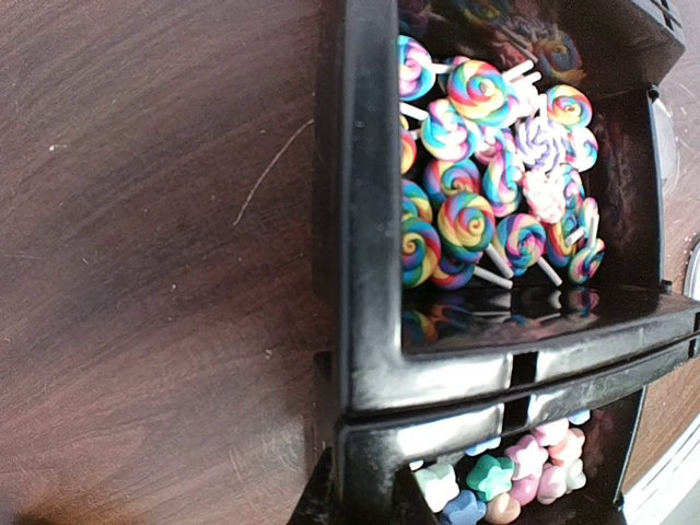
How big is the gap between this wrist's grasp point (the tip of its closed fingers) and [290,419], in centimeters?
7.5

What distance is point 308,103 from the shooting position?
144 mm

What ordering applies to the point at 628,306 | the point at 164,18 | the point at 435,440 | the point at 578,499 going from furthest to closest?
the point at 578,499
the point at 164,18
the point at 628,306
the point at 435,440

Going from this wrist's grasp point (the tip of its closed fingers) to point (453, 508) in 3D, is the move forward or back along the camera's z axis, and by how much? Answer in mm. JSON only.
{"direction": "forward", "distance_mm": 48}

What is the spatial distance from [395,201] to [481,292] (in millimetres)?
88

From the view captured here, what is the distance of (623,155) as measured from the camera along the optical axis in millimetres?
144

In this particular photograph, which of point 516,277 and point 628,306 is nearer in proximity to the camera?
point 628,306

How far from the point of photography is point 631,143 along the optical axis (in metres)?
0.139

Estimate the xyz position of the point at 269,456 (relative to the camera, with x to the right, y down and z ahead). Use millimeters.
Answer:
(-43, 88, 159)

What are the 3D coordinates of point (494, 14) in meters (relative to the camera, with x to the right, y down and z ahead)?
(0.048, -0.092, 0.102)

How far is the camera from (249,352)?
0.151 meters

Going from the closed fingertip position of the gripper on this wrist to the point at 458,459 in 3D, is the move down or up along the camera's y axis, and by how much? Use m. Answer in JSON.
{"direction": "down", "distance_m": 0.031}

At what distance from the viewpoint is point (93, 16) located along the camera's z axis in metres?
0.115

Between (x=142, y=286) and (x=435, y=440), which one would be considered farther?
(x=142, y=286)

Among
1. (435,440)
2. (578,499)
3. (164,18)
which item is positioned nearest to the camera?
(435,440)

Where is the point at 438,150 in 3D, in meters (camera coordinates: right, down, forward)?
(0.029, -0.045, 0.127)

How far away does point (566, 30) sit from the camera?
0.335 ft

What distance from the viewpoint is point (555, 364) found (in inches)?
2.68

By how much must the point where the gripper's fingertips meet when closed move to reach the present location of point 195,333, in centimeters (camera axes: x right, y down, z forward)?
(-7.1, -2.8, 5.2)

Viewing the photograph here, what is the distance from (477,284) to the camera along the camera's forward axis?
0.465 feet

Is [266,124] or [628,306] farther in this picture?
[266,124]

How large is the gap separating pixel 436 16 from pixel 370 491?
14.4 centimetres

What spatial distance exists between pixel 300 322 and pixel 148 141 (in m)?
0.102

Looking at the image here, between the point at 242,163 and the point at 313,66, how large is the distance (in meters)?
0.053

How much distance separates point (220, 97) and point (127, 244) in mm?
73

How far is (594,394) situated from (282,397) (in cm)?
12.6

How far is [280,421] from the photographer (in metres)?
0.158
